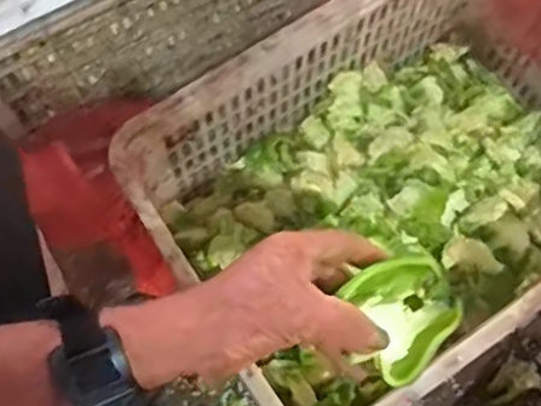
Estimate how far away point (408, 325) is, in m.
0.421
